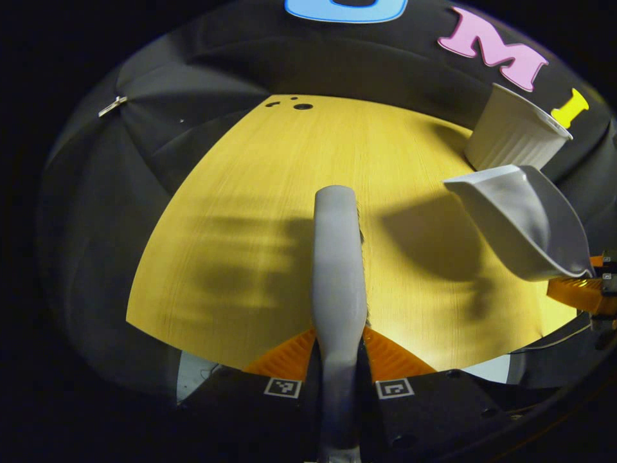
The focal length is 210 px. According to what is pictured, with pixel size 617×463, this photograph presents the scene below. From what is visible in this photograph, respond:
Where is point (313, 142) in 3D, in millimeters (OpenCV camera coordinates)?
(5, -181, 338)

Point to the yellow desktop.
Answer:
(251,212)

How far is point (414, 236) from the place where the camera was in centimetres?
23.5

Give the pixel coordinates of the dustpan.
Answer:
[524, 222]

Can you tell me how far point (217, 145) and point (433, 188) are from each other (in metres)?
0.408

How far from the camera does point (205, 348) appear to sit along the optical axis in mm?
169

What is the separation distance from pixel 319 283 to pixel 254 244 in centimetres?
13.5

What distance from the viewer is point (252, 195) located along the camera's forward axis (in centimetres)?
27.2

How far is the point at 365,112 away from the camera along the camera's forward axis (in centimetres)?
43.1

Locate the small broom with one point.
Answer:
(337, 257)

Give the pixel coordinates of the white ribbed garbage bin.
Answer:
(518, 138)

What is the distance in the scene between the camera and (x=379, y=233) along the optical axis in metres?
0.239

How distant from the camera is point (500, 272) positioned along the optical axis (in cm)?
19.4

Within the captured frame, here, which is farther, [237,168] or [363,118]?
[363,118]

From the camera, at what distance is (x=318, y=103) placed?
458mm

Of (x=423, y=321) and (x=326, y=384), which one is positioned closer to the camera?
(x=326, y=384)

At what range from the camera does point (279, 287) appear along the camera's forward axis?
0.206m

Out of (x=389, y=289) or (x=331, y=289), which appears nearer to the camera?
(x=331, y=289)

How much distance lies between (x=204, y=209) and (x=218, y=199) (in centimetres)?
2.6

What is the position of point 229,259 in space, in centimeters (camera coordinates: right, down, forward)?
(-9.2, 3.6, 22.4)

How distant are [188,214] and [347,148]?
28.2 centimetres
